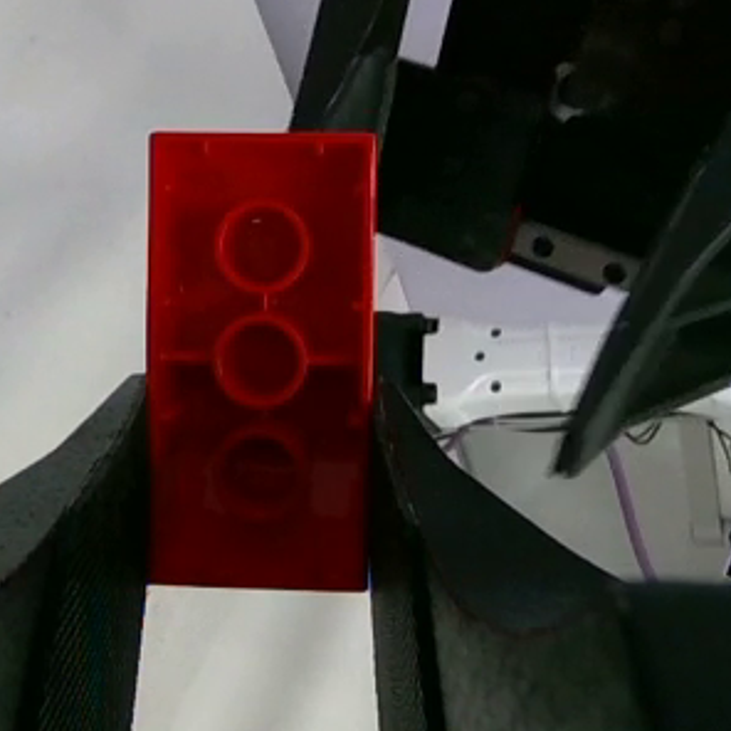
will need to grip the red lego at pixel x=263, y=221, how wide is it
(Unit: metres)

0.030 m

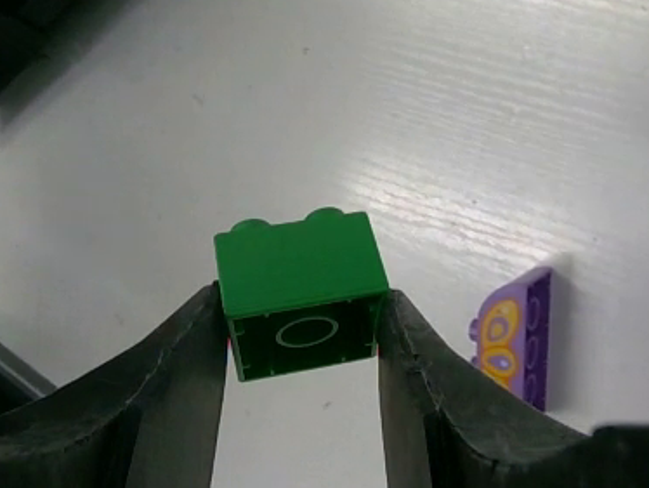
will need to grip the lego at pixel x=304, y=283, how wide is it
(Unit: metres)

0.031 m

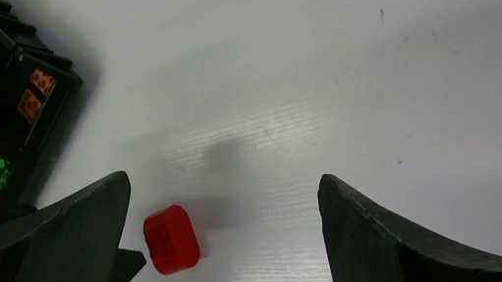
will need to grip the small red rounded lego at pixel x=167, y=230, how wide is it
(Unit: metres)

0.047 m

